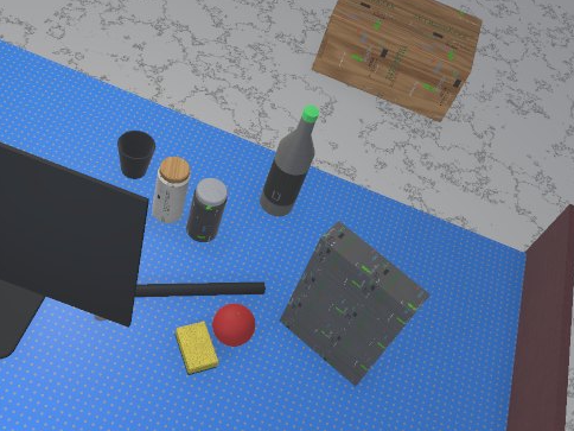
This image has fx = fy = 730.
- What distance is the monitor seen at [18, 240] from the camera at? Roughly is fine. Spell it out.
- One hundred ten centimetres
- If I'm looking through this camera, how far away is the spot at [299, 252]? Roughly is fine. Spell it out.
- One hundred fifty-six centimetres
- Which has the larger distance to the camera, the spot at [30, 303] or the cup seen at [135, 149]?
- The cup seen at [135, 149]
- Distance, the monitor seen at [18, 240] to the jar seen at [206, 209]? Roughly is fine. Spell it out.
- Forty centimetres
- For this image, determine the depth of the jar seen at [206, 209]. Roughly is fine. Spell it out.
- One hundred forty-one centimetres
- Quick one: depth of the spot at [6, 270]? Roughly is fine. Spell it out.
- One hundred nineteen centimetres
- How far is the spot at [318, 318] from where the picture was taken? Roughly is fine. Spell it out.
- One hundred thirty-five centimetres
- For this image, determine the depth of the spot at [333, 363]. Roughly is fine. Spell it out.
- One hundred forty-one centimetres
